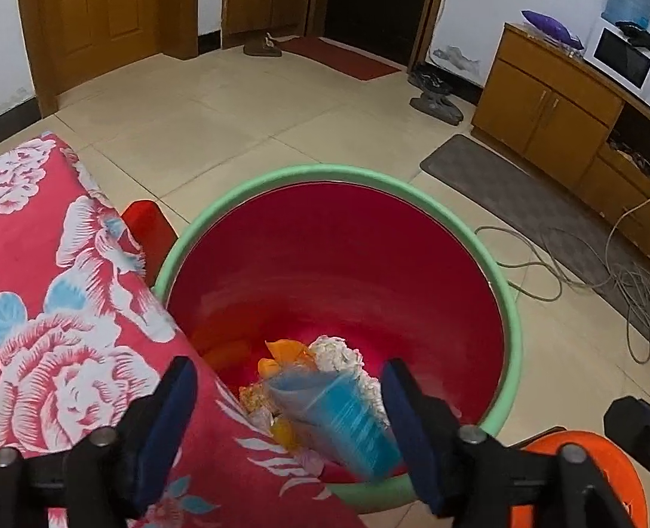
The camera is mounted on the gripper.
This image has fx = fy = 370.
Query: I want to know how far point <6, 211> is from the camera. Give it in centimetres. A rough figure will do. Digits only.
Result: 19
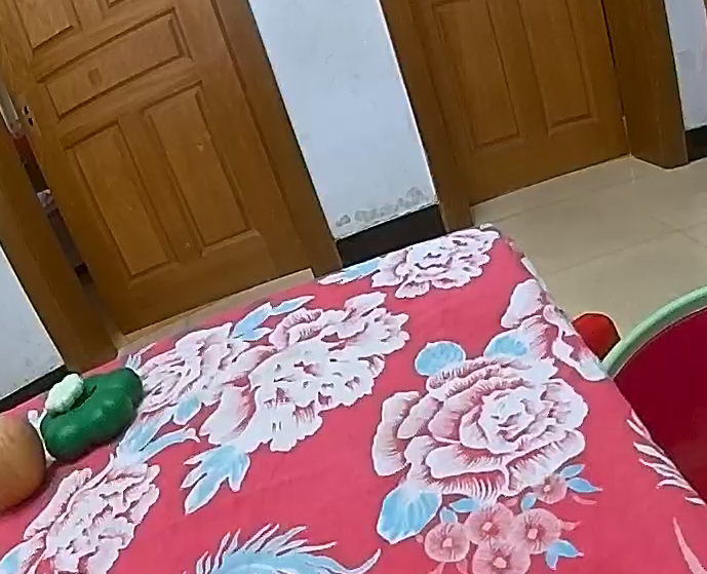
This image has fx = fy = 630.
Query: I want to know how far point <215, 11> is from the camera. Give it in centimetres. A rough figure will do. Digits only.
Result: 176
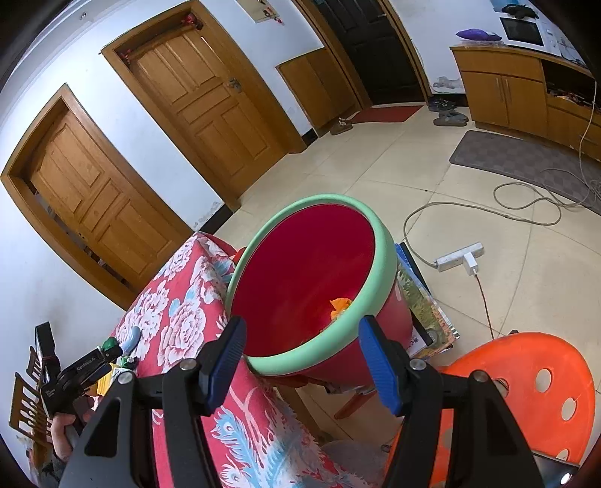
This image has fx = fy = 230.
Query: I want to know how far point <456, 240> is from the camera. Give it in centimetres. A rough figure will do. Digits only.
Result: 72
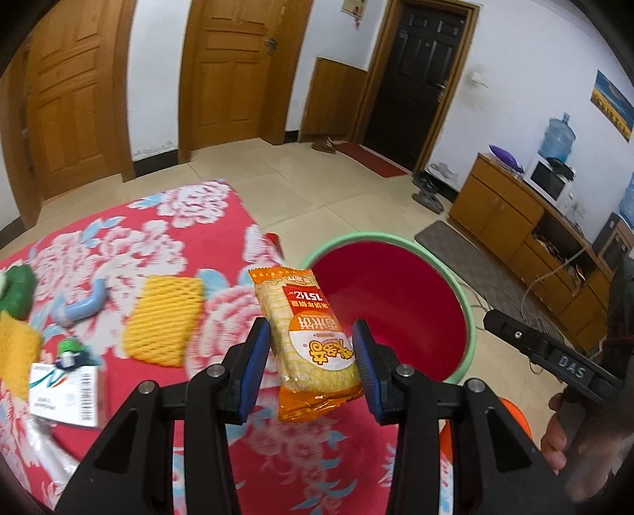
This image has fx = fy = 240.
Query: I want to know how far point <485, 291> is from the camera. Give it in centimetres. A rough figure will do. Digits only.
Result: 116
